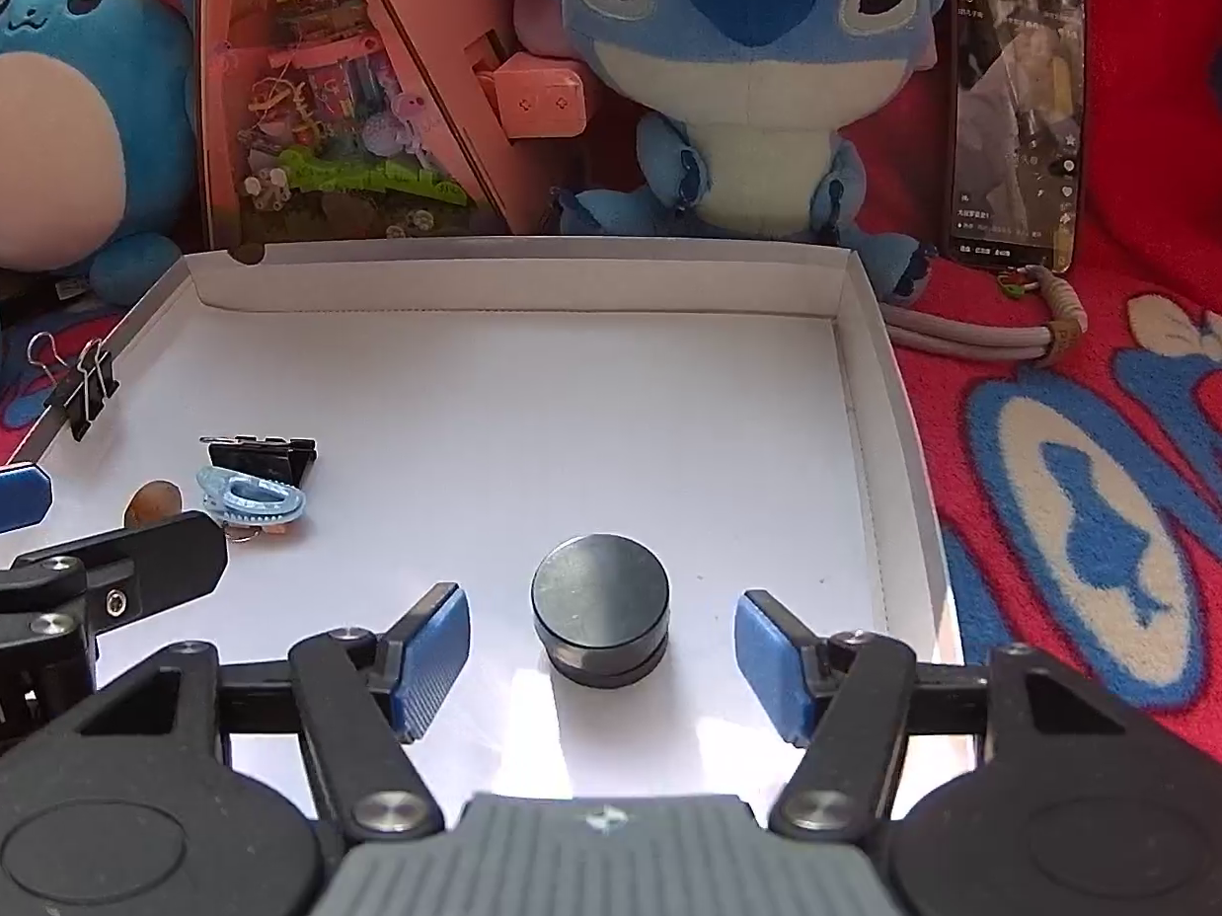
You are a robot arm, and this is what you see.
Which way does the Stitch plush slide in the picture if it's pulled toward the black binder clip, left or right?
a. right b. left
b. left
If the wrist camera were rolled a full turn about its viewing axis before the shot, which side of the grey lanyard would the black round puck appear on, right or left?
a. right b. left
b. left
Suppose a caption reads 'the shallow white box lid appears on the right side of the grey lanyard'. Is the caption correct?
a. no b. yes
a. no
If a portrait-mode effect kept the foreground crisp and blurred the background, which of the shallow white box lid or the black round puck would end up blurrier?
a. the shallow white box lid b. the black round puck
a. the shallow white box lid
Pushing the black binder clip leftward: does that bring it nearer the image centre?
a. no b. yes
a. no
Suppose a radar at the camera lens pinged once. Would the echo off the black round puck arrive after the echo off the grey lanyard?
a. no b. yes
a. no
